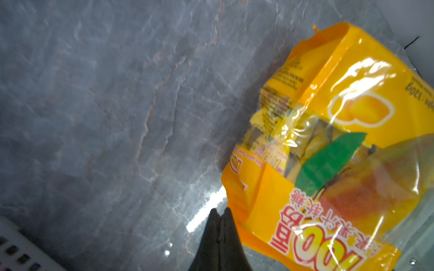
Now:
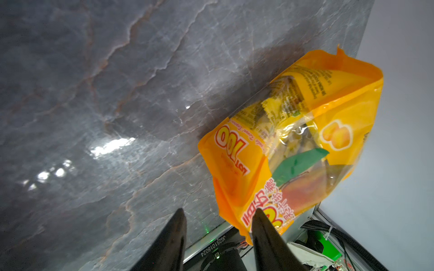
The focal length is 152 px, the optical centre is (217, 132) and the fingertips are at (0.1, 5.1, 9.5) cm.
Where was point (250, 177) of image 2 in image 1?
[249, 192]
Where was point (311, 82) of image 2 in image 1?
[283, 79]
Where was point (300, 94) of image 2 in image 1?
[280, 94]
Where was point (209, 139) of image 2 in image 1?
[229, 170]
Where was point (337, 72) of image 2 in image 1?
[305, 55]
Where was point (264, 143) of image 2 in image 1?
[255, 154]
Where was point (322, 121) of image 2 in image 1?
[320, 106]
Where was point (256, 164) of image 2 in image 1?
[255, 177]
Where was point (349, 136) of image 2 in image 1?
[378, 101]
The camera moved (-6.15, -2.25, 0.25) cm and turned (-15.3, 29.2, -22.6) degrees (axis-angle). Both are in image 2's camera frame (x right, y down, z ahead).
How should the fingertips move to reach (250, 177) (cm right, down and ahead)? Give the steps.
Same point in image 1: (249, 192)
Lens distortion: small
Without the rotation = (249, 192) rotated by (15.3, -29.2, 22.6) degrees = (154, 143)
Disparity in x = 154 - 250 = -96 px
Pixels from centre = 154 - 217 = -63 px
Depth = (focal length · move right - pixels from centre · move ahead) / disparity = (152 · (-6.15) - (-63) · 0.25) / (-96) = (-934.8 - (-15.75)) / (-96) = -919.05 / (-96) = 9.6 cm
Right of the camera ≈ 2.1 cm
Down from the camera ≈ 2.6 cm
From the fingertips = (right, down, depth) - fingertips = (2.1, 2.6, 9.6) - (0.1, 5.1, 9.5) = (2.0, -2.5, 0.1) cm
Would closing now pinch that exact spot? no
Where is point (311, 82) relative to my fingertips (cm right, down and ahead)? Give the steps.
Same point in image 1: (283, 79)
Lens distortion: small
Without the rotation = (283, 79) rotated by (15.3, -29.2, 22.6) degrees = (229, 54)
Disparity in x = 229 - 311 = -82 px
Pixels from centre = 229 - 217 = 12 px
Depth = (focal length · move right - pixels from centre · move ahead) / disparity = (152 · (-6.15) - 12 · 0.25) / (-82) = (-934.8 - 3) / (-82) = -937.8 / (-82) = 11.4 cm
Right of the camera ≈ 7.1 cm
Down from the camera ≈ -3.5 cm
From the fingertips = (right, down, depth) - fingertips = (7.1, -3.5, 11.4) - (0.1, 5.1, 9.5) = (7.0, -8.6, 1.9) cm
Would closing now pinch that exact spot? no
